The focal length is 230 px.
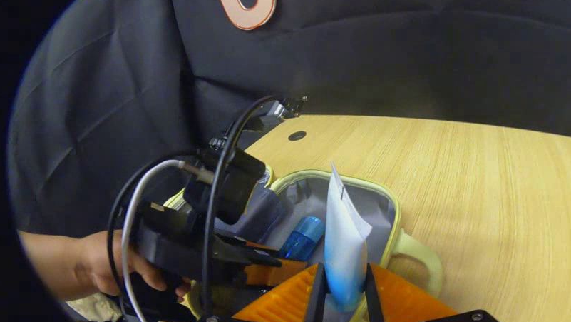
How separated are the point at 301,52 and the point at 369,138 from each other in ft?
1.020

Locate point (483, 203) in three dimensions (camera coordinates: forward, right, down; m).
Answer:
(0.246, 0.294, 0.073)

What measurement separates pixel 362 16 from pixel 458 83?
259 mm

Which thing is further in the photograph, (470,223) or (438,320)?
(470,223)

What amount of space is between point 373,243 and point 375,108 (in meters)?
0.409

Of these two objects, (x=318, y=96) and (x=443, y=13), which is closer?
(x=443, y=13)

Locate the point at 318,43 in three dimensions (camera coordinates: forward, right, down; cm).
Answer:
(49.0, 6.2, -32.6)

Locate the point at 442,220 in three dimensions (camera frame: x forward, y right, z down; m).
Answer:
(0.261, 0.219, 0.099)

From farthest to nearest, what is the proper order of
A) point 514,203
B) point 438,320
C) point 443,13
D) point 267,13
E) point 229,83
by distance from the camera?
point 229,83 > point 267,13 > point 443,13 > point 514,203 > point 438,320

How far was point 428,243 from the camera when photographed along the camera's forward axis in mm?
243

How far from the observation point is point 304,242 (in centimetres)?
29.8

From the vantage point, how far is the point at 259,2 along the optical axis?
487 millimetres

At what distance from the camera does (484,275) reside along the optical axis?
6.42 inches

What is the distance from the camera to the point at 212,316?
0.070 metres

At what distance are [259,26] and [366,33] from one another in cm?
32.2

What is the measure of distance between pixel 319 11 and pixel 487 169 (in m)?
0.520

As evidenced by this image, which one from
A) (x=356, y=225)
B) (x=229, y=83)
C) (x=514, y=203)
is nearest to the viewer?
(x=356, y=225)

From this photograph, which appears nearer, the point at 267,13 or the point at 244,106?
the point at 267,13

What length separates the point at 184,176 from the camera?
0.813m

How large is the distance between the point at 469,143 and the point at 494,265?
307mm

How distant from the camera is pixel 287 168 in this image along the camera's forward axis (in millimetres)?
539

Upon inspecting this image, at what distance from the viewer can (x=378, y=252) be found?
0.840ft

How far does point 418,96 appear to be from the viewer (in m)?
0.443
